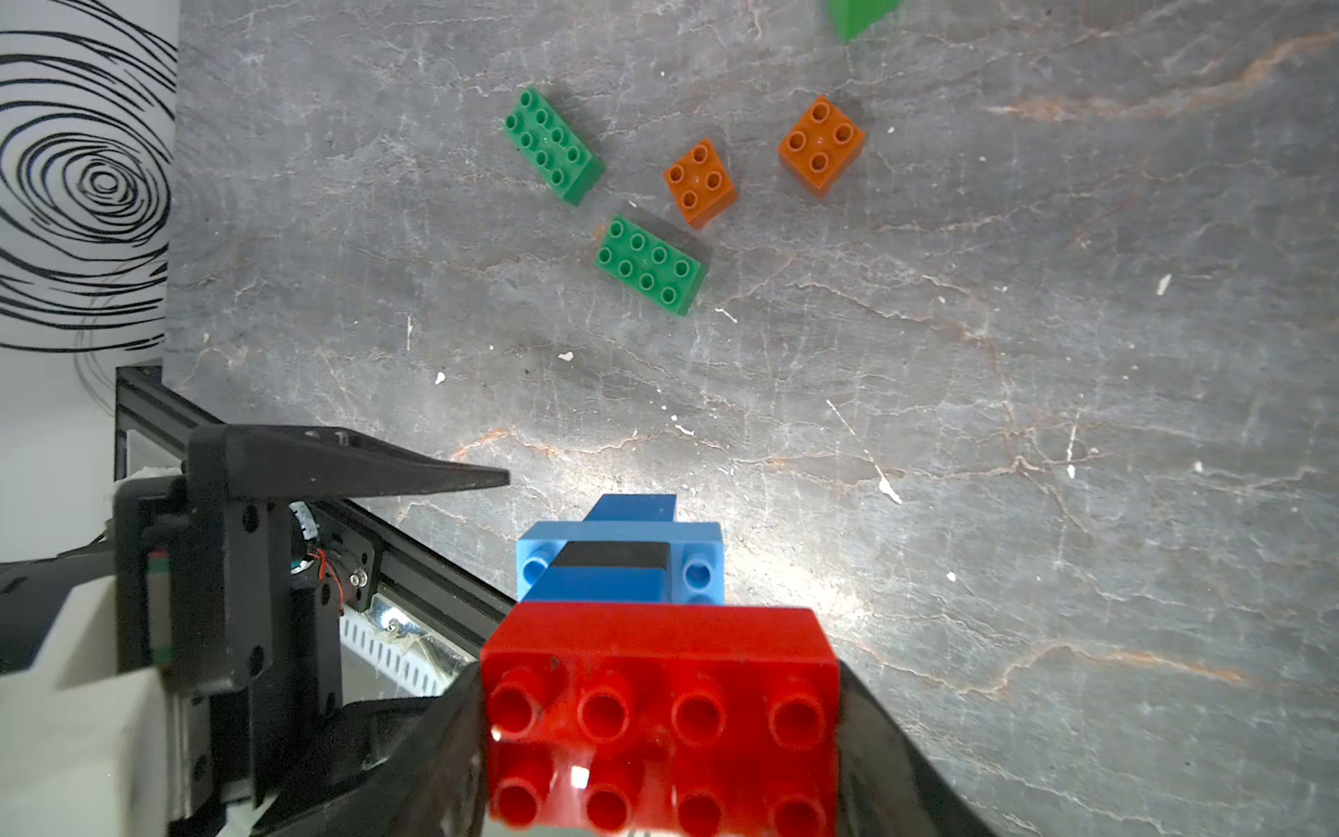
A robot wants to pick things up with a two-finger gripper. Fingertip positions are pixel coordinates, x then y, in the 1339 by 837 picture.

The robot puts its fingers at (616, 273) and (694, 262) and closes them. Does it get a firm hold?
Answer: No

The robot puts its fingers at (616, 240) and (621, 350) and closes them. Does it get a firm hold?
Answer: No

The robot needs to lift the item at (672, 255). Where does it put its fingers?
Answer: [[635, 308], [674, 225]]

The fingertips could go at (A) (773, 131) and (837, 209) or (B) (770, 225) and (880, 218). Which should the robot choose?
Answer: A

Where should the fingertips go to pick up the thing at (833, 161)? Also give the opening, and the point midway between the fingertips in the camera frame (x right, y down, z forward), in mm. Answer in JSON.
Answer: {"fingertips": [[784, 120], [856, 189]], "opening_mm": 55, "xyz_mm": [90, -134, 257]}

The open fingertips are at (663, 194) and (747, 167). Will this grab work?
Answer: Yes

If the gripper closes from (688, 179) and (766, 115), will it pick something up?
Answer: No

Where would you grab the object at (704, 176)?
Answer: [[667, 218], [742, 158]]

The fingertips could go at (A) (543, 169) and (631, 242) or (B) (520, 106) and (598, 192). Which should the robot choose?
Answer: B

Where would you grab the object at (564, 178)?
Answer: [[534, 184], [583, 113]]

